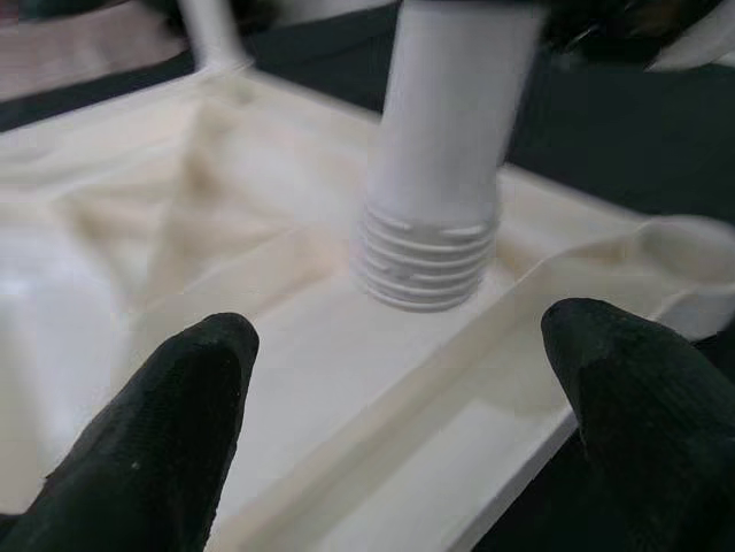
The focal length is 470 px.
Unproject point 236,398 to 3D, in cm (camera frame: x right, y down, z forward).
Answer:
(-2.4, 2.2, 8.4)

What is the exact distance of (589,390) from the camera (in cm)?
8.1

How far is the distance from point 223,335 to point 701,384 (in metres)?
0.08

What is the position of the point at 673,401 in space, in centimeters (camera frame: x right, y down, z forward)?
(4.2, 1.8, 6.5)

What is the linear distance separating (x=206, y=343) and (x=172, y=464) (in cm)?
2.3

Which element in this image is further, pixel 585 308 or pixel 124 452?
pixel 585 308

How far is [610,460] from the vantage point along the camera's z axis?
0.07 m

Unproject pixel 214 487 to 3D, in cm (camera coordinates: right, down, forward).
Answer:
(-2.5, 3.3, 7.3)

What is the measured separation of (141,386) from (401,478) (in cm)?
13.4

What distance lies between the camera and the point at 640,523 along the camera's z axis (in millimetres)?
68

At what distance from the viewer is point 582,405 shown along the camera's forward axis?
0.08 meters

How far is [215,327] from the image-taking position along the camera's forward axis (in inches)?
3.45

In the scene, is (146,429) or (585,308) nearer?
(146,429)

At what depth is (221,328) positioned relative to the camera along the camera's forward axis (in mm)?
88

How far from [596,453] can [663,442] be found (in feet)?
0.06

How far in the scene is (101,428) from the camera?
63 millimetres

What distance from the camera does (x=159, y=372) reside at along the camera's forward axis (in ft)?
0.23

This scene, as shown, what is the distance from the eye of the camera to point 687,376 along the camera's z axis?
2.63 inches
